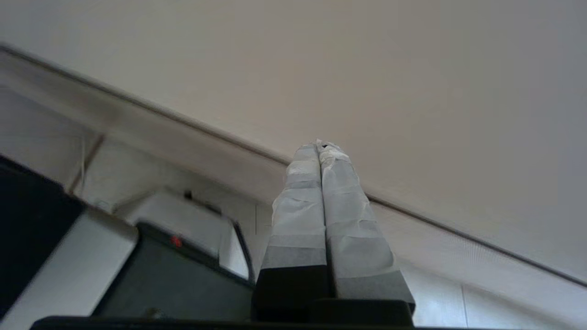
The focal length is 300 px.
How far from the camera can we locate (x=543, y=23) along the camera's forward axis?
0.671 ft

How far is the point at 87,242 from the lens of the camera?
0.351 meters
